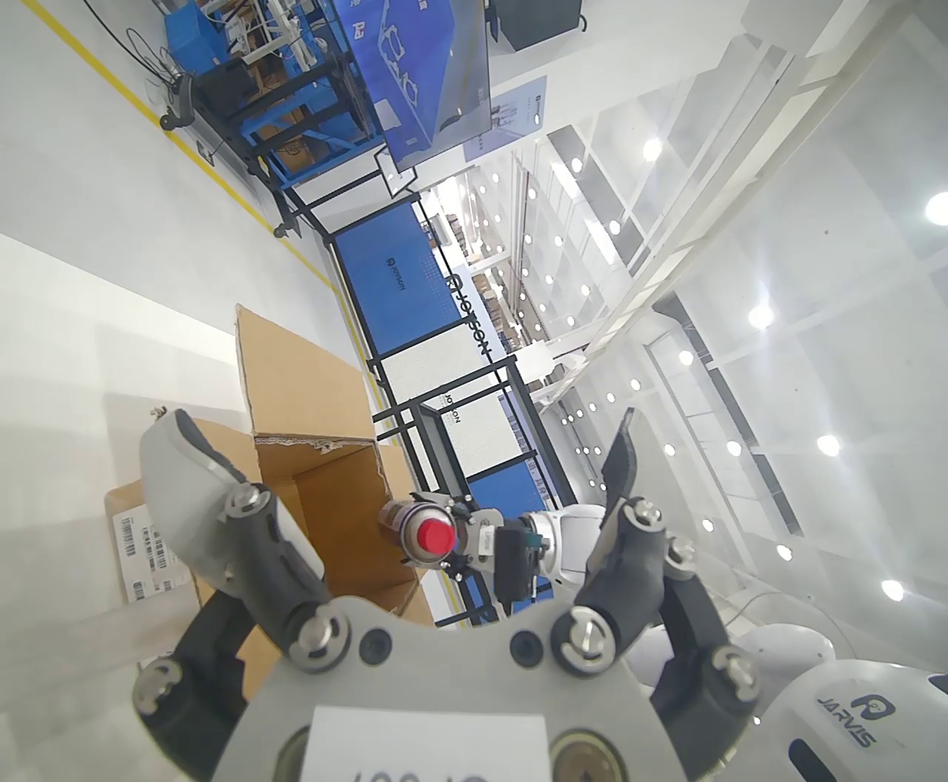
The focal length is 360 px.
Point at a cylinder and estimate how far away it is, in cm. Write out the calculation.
Location: (423, 528)
Opposite edges: (401, 547), (438, 505)
Size in the image = √((438 - 401)² + (547 - 505)²) = 56 px
True size ≈ 6.2 cm
Distance = focal length · true size / size in the image = 360 · 6.2 / 56 = 39.9 cm
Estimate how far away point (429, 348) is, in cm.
347.8
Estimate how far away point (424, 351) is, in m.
3.485
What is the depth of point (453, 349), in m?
3.436
